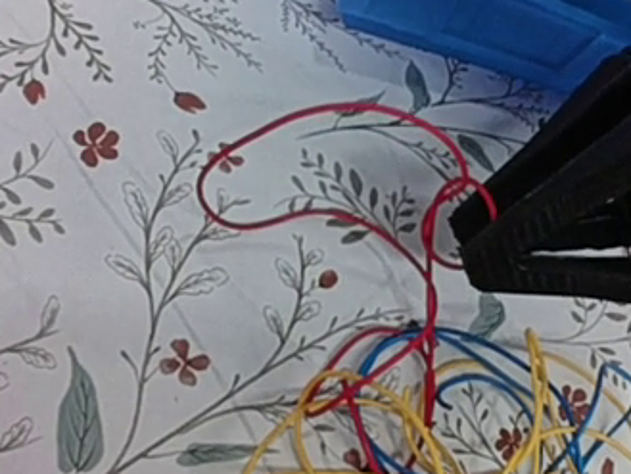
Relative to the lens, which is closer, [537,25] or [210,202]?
[210,202]

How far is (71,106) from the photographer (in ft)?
0.704

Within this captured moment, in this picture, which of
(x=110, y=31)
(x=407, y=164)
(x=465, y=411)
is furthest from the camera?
(x=407, y=164)

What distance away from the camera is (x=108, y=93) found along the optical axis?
22.3cm

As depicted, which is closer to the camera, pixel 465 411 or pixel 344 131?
pixel 465 411

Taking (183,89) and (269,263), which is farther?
(183,89)

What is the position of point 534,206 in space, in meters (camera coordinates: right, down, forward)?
(0.059, -0.008, 0.170)

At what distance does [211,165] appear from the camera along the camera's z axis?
225mm

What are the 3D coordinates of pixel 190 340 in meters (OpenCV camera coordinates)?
(-0.038, 0.031, 0.193)

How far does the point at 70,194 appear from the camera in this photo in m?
0.200

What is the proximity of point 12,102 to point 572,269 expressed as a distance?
0.621ft

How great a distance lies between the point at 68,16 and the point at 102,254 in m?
0.101

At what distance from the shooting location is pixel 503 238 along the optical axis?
6.90 inches

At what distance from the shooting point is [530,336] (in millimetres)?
236

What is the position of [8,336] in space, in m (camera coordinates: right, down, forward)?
(-0.088, 0.029, 0.173)

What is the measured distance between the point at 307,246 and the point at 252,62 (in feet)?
0.268

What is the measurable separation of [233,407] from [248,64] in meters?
0.134

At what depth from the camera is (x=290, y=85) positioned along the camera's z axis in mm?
255

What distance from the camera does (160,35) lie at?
243mm

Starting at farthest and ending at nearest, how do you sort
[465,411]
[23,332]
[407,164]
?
[407,164] > [465,411] > [23,332]

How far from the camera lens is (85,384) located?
6.92 inches

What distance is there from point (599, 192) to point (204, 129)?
0.138 metres

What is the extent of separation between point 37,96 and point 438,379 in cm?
16.9
